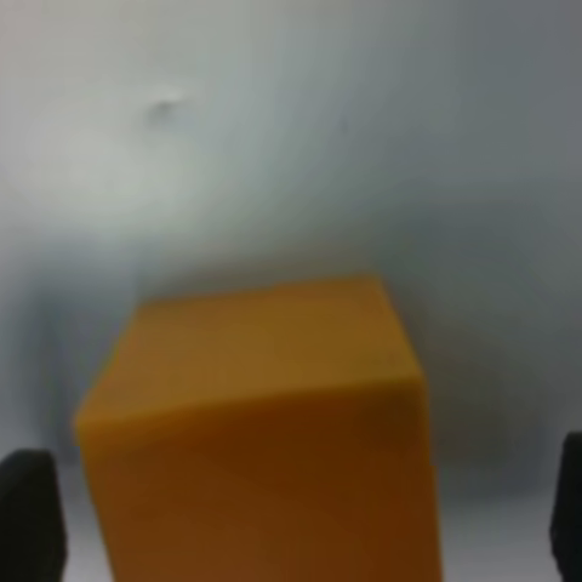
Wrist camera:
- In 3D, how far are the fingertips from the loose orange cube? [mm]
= 35
